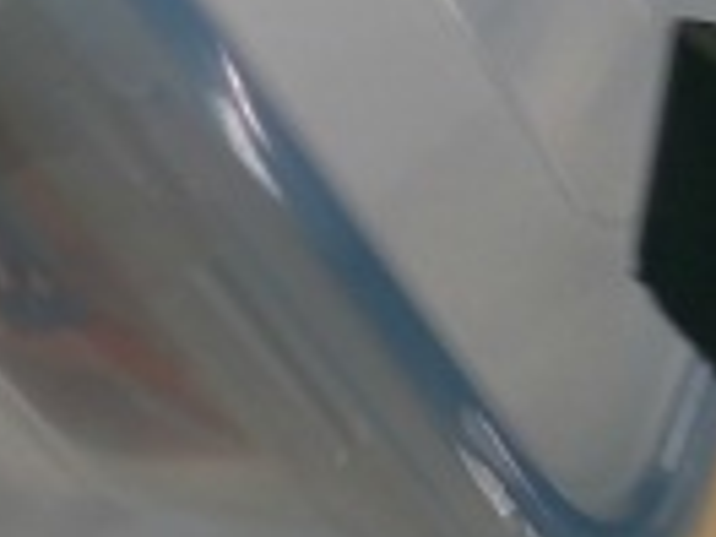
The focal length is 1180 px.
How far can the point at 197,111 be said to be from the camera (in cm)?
7.8

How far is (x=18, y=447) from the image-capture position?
14.2 centimetres

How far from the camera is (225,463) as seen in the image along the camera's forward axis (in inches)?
4.88

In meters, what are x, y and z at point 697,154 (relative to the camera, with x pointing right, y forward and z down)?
(0.028, 0.103, -0.010)

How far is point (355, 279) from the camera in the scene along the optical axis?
85 millimetres

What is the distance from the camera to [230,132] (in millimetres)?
79

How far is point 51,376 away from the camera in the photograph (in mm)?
130

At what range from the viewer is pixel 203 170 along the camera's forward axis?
0.265 feet

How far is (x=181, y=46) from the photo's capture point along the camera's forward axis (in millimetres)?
77

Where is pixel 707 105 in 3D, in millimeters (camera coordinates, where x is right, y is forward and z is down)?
(29, 102, -14)

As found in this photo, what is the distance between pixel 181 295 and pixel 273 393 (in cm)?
1.1

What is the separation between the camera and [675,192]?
0.349 ft

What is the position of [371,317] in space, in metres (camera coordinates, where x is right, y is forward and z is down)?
(0.001, 0.087, 0.003)
